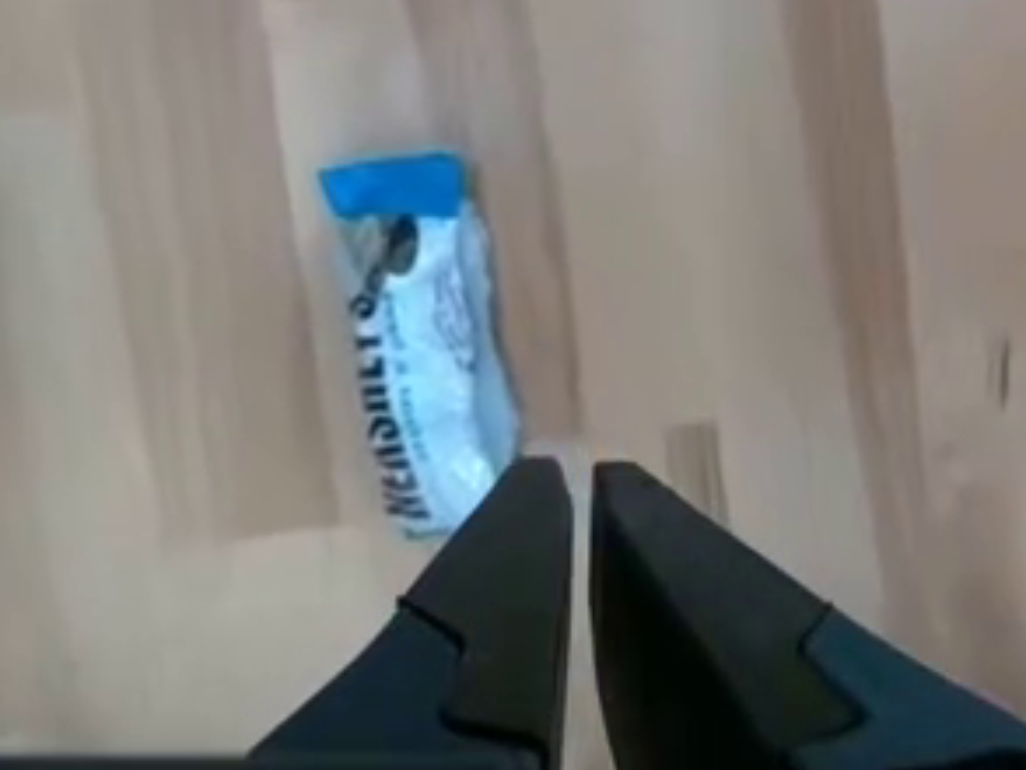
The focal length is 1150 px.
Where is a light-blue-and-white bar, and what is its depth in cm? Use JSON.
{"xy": [425, 358], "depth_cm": 23.8}
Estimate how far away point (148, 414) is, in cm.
26.4
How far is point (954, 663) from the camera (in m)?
0.253
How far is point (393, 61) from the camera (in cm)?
24.8
